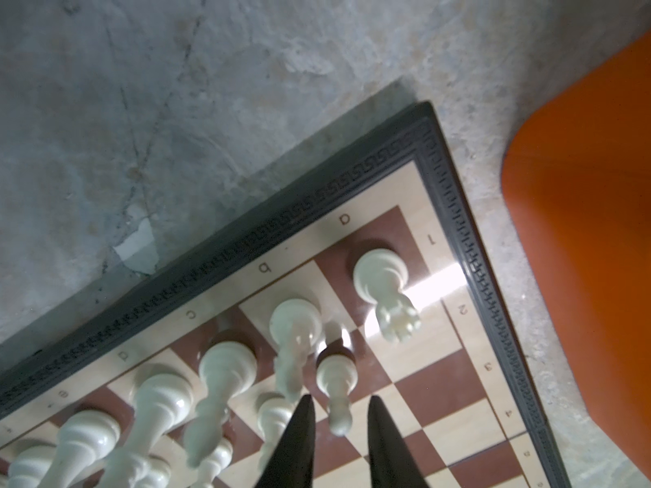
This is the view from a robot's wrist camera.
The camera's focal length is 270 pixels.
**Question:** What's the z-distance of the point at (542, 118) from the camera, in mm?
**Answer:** 84 millimetres

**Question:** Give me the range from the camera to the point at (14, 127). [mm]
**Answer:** 90 millimetres

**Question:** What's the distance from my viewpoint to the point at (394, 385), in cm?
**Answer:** 11 centimetres

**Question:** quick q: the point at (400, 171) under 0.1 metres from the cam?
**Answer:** yep

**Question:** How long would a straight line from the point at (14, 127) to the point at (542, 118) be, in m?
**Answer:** 0.16 metres

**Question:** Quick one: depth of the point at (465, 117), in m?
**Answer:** 0.09 metres

